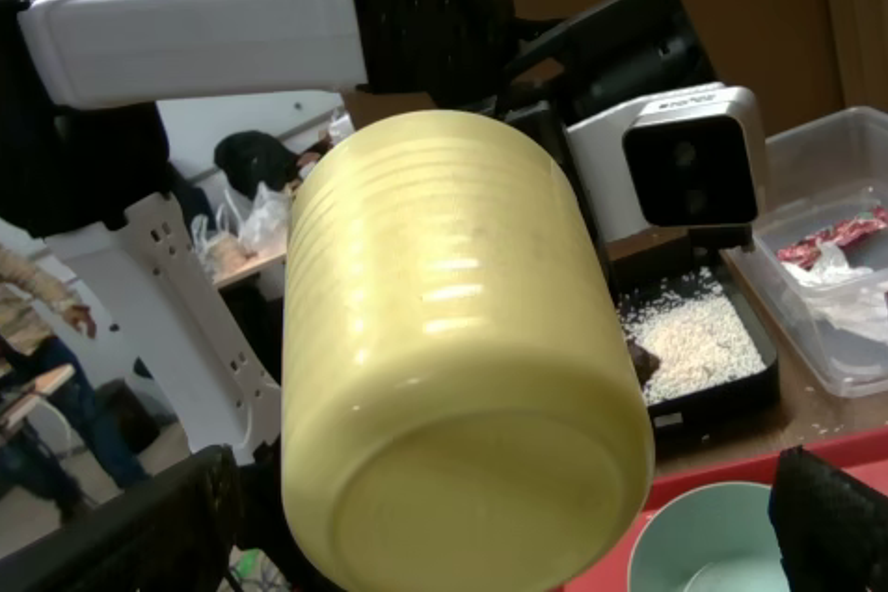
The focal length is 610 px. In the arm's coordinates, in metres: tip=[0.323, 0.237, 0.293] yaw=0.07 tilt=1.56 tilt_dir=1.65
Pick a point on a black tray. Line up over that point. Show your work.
Black tray: pixel (684, 416)
Going straight down, the gripper lands at: (504, 477)
Gap right in the picture ≈ 0.034 m
Gap up in the picture ≈ 0.314 m
Picture right, in the arm's axes = (cos(yaw), sin(yaw)) = (cos(0.07), sin(0.07)) = (0.998, 0.070)
Picture up, in the arm's axes = (-sin(yaw), cos(yaw)) = (-0.070, 0.998)
Move = gap right × picture right + gap up × picture up = 0.034 × (0.998, 0.070) + 0.314 × (-0.070, 0.998) = (0.012, 0.316) m
New position = tip + move = (0.323, 0.237) + (0.012, 0.316) = (0.335, 0.553) m
Distance to move = √(0.012² + 0.316²) = 0.316 m
Lined up already (within 0.02 m)? 0.316 ≥ 0.02, so no
